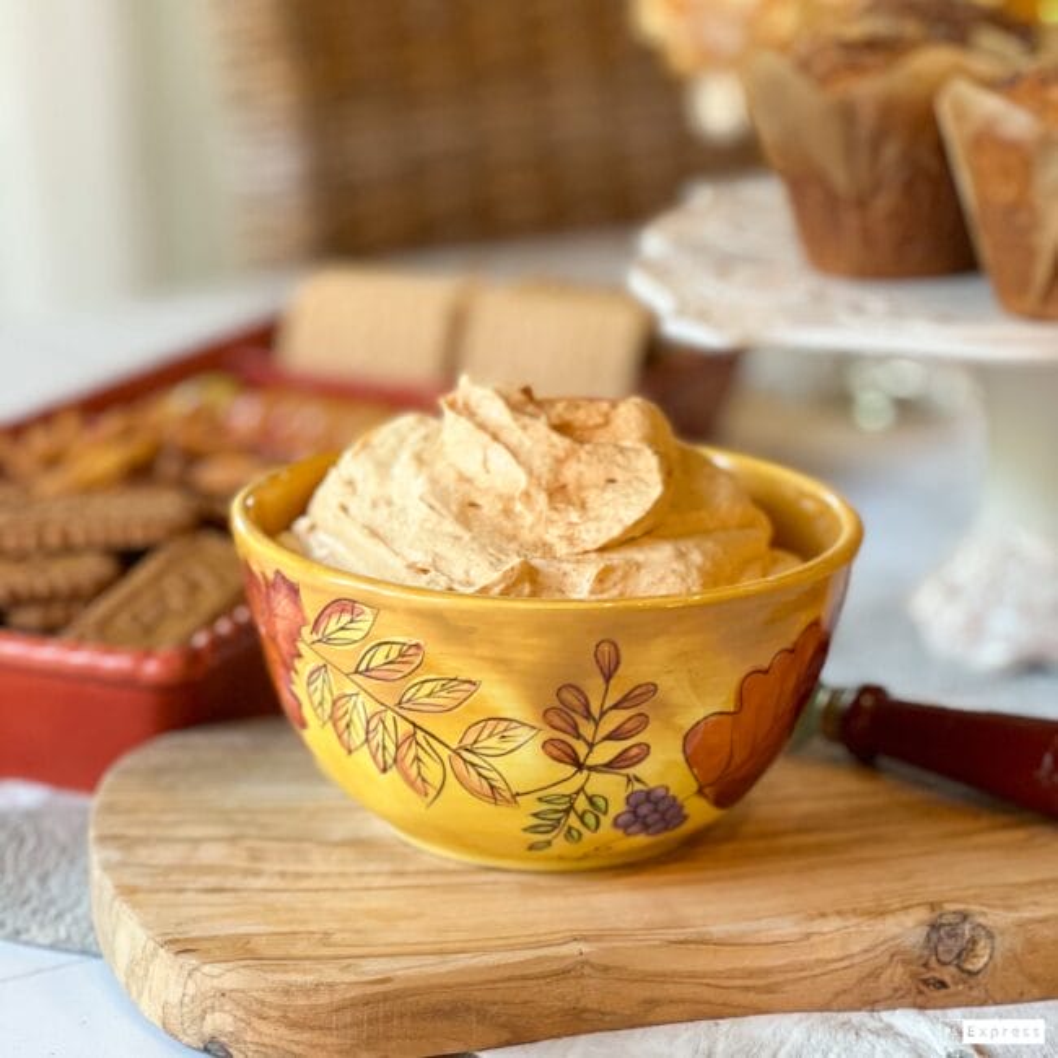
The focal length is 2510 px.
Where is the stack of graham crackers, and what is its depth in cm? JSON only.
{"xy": [466, 332], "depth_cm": 94.5}
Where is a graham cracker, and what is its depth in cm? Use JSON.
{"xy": [555, 339], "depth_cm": 90.6}
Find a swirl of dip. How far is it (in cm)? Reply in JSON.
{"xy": [537, 505], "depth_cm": 54.0}
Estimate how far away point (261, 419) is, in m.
0.872
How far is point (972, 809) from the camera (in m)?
0.575
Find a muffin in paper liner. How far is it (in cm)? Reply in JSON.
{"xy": [873, 145], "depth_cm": 67.6}
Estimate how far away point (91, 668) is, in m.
0.613
